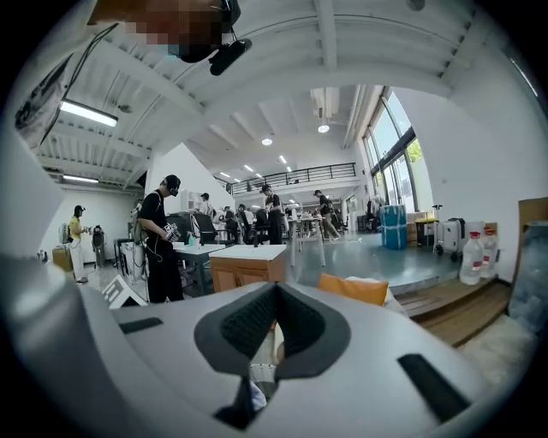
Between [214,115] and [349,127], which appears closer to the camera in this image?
[214,115]

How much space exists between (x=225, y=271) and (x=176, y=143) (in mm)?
2607

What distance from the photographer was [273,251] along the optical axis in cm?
109.0

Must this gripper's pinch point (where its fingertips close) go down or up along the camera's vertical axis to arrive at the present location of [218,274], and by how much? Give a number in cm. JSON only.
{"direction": "down", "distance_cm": 43.6}

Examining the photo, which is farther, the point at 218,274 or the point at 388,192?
the point at 388,192

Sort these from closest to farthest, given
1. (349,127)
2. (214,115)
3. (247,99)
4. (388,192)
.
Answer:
(247,99), (214,115), (388,192), (349,127)

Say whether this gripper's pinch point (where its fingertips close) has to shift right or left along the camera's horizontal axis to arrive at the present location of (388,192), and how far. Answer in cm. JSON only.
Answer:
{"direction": "right", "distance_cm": 417.7}

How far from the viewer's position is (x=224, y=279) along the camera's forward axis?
1.023 meters

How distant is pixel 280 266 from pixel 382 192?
18.154ft

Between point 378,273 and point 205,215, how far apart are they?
3.069 metres

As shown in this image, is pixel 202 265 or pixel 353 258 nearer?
pixel 202 265

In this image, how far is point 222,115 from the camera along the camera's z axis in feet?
5.150

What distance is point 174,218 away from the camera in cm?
223.5

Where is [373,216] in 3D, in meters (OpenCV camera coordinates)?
(3.947, -0.094, 4.510)

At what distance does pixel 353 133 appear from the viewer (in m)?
5.014

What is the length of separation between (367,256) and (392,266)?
64.8 cm

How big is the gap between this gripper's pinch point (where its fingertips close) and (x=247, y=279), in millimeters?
956

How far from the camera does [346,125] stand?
5.027 metres

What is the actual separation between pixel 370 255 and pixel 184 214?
12.289 ft

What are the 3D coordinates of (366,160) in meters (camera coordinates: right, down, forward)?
(4.226, -2.741, 4.996)

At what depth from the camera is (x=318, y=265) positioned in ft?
6.302

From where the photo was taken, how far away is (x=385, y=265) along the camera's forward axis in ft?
4.858

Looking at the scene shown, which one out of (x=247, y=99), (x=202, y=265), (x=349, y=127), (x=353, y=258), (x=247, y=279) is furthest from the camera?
(x=349, y=127)

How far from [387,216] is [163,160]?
5167mm

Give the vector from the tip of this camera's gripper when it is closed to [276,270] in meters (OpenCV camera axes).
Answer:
(0.008, 0.357, 0.878)

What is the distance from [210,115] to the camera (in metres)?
1.552

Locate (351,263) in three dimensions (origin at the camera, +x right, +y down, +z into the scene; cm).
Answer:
(120.7, 70.4, 184.4)
